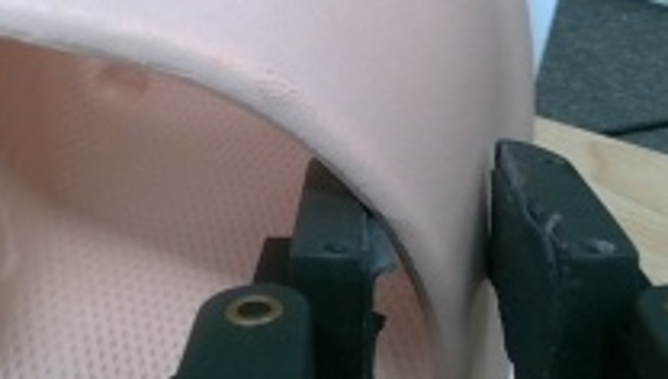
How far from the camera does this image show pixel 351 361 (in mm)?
79

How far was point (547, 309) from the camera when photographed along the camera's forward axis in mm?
77

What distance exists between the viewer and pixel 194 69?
3.12 inches

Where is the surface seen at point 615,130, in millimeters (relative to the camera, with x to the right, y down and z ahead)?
(425, -90, 1025)

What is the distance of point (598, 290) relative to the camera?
0.074m

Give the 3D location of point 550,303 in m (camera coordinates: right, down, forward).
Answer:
(0.024, 0.013, 0.077)

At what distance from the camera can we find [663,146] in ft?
3.300

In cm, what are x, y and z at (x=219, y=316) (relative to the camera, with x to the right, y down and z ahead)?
(-1.1, 1.3, 7.1)

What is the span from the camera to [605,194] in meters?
0.328

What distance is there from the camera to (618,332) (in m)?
0.075

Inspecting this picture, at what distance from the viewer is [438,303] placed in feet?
0.301

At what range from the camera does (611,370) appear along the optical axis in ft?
0.249
